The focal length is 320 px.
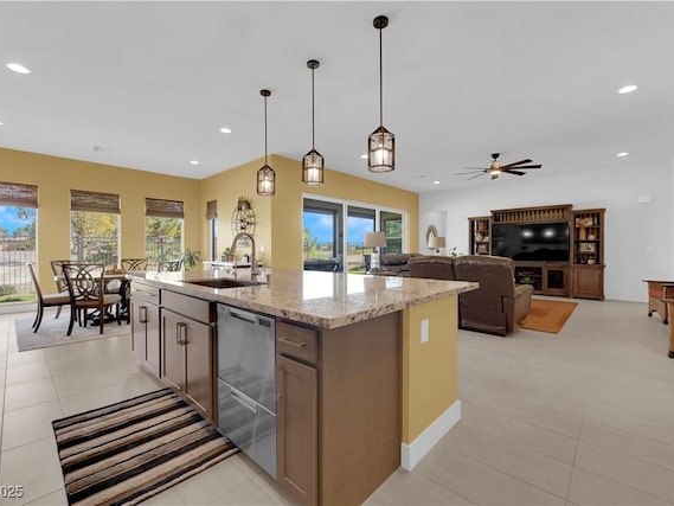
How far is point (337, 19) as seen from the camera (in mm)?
2360

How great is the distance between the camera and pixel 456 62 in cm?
292

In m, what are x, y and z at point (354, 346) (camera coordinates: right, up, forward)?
(0.08, -0.42, 1.43)

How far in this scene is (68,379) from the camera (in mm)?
2837

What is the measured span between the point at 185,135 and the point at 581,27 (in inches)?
189

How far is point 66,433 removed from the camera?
204cm

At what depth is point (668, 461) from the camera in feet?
5.75

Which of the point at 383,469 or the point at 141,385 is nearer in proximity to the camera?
the point at 383,469

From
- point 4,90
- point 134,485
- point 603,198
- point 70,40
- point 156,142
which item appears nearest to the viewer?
point 134,485

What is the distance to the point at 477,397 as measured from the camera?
2.51m

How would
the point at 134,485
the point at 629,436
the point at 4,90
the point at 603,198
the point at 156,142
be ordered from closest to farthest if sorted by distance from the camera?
1. the point at 134,485
2. the point at 629,436
3. the point at 4,90
4. the point at 156,142
5. the point at 603,198

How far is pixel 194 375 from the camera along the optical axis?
2.11 meters

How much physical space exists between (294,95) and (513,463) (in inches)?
146

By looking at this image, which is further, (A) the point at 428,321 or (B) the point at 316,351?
(A) the point at 428,321

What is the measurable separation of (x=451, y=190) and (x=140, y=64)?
8232 millimetres

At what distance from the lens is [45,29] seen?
246 centimetres

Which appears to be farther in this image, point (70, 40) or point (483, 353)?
point (483, 353)

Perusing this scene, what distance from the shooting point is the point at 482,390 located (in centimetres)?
263

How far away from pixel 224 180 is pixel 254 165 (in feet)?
3.96

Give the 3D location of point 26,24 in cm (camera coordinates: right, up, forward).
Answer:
(-236, 174, 241)

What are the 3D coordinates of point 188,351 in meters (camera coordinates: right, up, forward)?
(-1.00, -0.67, 2.15)

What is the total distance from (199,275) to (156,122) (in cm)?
269

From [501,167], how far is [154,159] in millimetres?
6370
